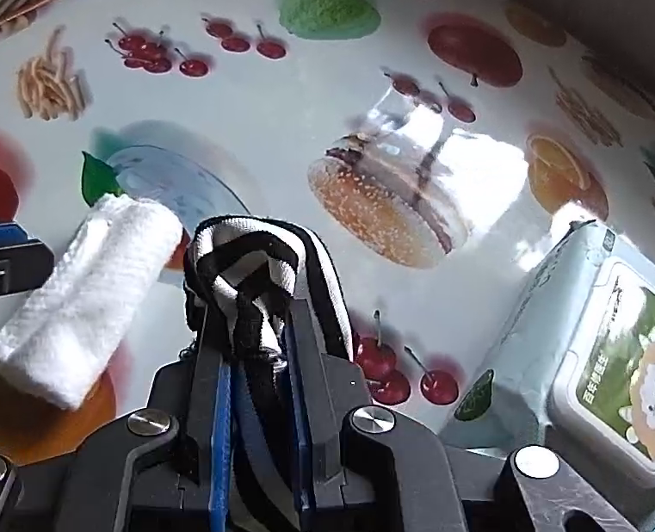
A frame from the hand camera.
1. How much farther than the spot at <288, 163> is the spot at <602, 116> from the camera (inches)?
3.7 inches.
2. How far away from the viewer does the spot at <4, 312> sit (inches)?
8.4 inches.
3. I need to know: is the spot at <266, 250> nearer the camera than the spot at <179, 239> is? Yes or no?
Yes.
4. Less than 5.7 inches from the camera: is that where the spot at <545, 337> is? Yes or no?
No.
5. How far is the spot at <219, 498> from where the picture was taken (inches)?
2.8 inches.
